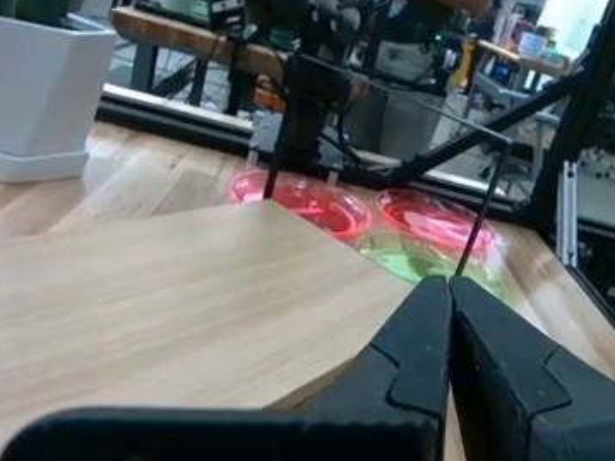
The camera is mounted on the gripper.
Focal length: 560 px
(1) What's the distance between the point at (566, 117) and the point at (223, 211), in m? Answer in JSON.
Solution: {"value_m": 0.500}
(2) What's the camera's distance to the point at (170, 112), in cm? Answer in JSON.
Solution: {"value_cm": 79.9}
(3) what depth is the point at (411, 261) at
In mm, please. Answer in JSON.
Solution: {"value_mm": 585}
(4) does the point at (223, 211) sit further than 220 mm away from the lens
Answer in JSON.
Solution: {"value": true}
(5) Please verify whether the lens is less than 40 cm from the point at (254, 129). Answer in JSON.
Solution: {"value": false}
